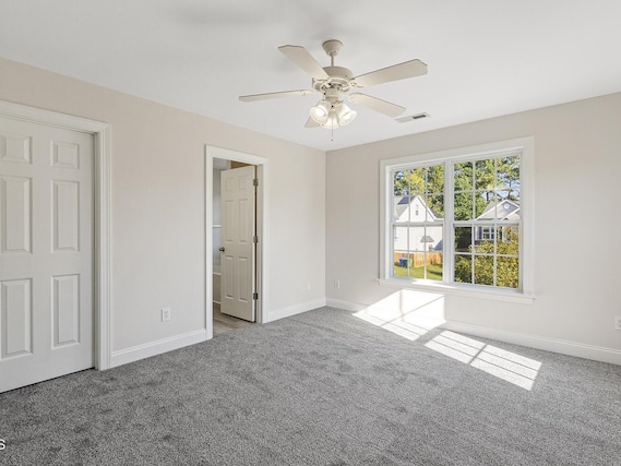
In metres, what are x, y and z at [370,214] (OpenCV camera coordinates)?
(0.85, -0.26, 4.76)

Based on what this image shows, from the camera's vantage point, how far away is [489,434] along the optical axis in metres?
1.98

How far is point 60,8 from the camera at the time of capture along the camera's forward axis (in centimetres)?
193

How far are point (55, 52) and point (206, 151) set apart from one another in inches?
59.3

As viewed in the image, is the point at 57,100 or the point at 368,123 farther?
the point at 368,123

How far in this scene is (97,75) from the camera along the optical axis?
274 centimetres

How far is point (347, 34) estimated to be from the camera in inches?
83.9

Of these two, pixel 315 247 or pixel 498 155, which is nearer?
pixel 498 155

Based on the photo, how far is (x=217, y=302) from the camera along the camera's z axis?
5322 mm

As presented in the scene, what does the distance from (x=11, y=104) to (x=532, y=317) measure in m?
4.88

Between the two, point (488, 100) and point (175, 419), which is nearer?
point (175, 419)

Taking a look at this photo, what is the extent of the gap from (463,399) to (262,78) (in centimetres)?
289

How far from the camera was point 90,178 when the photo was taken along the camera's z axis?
2926 mm

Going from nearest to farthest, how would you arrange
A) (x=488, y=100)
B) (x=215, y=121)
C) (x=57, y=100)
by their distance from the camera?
(x=57, y=100) < (x=488, y=100) < (x=215, y=121)

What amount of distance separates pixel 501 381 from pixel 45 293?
12.1 ft

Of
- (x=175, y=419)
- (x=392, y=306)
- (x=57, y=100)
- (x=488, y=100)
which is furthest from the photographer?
(x=392, y=306)

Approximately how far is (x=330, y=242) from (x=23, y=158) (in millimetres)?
3688

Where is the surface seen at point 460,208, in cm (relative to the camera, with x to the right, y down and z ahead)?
(181, -29, 403)

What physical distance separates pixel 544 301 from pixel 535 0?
274 cm

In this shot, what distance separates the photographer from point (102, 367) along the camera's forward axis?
291 cm

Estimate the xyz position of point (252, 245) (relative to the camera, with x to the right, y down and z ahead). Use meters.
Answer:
(-0.75, 0.16, 4.43)

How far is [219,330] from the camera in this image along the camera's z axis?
4075 mm

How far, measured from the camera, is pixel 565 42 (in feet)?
7.18
